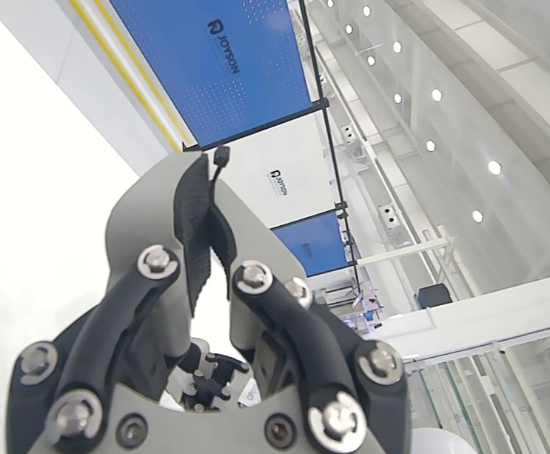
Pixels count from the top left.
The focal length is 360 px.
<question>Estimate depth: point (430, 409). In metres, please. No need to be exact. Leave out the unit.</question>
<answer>5.84</answer>
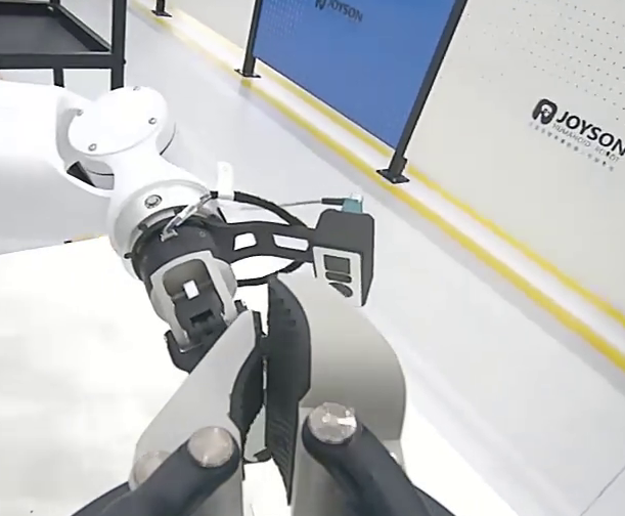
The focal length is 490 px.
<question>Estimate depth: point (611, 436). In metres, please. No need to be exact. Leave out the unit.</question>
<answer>1.42</answer>
